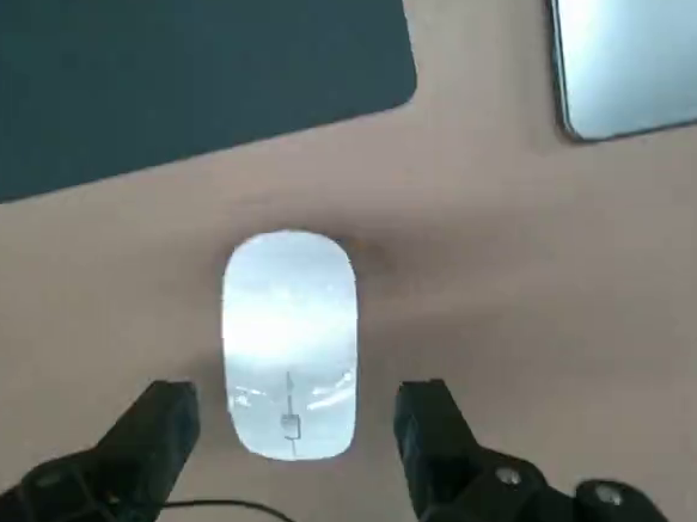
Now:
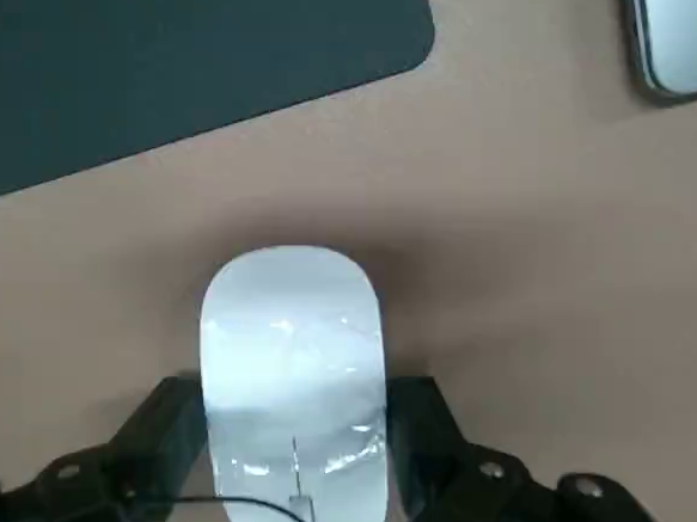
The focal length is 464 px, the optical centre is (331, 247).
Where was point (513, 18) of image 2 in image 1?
[473, 73]
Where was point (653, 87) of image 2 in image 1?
[570, 132]
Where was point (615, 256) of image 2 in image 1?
[541, 253]
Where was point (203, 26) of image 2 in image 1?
[243, 65]
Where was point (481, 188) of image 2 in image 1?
[444, 197]
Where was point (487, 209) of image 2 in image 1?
[447, 213]
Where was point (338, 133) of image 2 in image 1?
[340, 150]
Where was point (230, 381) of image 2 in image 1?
[253, 328]
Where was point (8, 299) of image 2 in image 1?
[81, 261]
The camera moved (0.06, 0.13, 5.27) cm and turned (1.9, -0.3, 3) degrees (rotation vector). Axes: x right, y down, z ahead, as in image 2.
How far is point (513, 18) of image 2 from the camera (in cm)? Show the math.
Same point in image 1: (473, 73)
Lens distortion: small
With the camera's turn undone = (473, 73) rotated by (-1.9, 0.3, -3) degrees = (465, 83)
Disparity in y = 83 - 18 = 65 px
Pixels from centre = 83 - 247 = -164 px
Depth = (focal length × move down - pixels from centre × move ahead) / disparity = (464 × 0.13 - (-164) × 5.27) / 65 = (60.32 - (-864.28)) / 65 = 924.6 / 65 = 14.2 cm
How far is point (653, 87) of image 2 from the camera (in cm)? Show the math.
Same point in image 1: (570, 132)
Lens distortion: small
With the camera's turn undone = (570, 132) rotated by (-1.9, 0.3, -3) degrees = (565, 136)
Disparity in x = 565 - 653 = -88 px
Pixels from centre = 565 - 331 = 234 px
Depth = (focal length × move right - pixels from centre × move ahead) / disparity = (464 × 0.06 - 234 × 5.27) / (-88) = (27.84 - 1233.18) / (-88) = -1205.34 / (-88) = 13.7 cm
